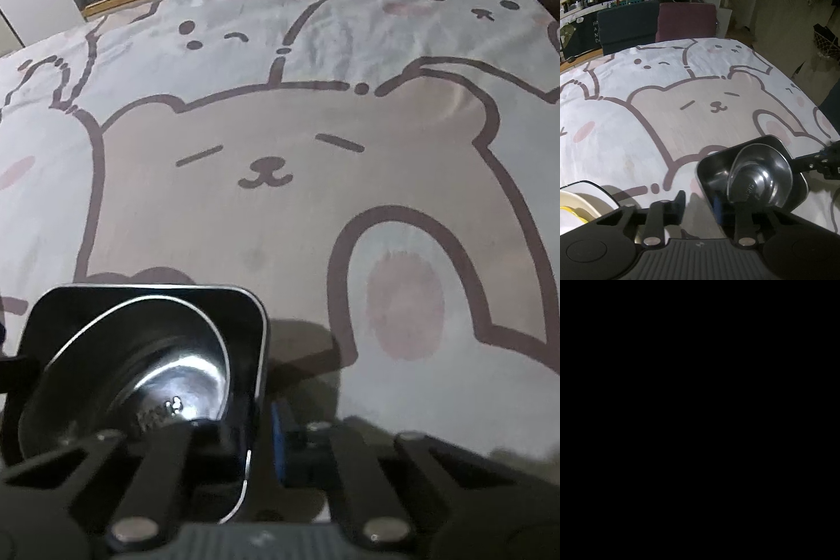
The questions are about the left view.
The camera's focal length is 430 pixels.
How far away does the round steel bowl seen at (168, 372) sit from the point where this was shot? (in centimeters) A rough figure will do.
Roughly 20 centimeters.
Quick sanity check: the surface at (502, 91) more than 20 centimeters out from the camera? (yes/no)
yes
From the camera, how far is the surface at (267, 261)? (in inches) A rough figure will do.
Estimated at 10 inches.
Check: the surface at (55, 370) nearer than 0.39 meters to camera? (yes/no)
yes
